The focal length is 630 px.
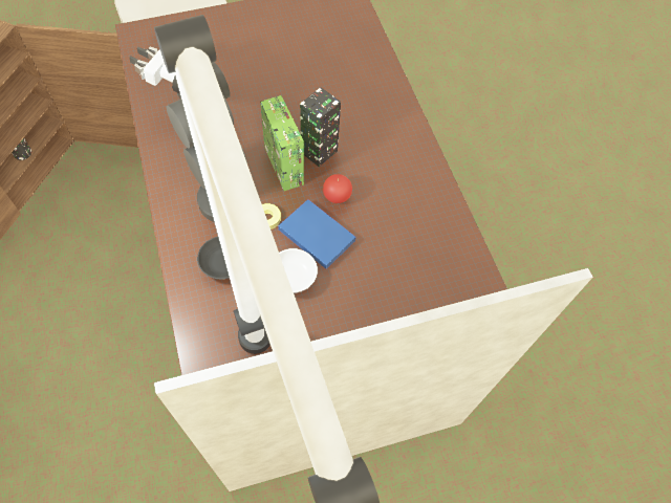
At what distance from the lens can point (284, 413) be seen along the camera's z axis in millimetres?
1462

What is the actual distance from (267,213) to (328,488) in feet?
3.473

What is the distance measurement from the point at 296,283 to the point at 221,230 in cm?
49.8

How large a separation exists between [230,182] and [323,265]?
0.849 metres

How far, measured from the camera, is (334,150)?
1.774 m

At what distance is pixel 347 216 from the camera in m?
1.690

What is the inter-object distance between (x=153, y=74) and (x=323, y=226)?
62.7cm

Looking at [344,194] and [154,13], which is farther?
[154,13]

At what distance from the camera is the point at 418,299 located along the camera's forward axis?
1.582 m

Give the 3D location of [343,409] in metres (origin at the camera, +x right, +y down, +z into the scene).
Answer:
(0.020, 0.397, 1.590)

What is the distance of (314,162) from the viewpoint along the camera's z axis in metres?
1.767

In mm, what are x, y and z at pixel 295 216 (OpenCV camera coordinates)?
(-106, -92, 1657)

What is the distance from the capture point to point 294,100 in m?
1.878

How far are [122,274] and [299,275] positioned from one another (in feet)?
3.941

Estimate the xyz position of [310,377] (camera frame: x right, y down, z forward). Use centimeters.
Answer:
(-2.9, 14.7, 73.4)

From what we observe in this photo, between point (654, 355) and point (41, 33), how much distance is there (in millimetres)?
2581

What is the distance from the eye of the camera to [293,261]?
1.609 meters

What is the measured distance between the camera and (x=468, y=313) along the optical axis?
121.6 centimetres

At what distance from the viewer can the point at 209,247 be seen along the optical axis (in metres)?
1.606
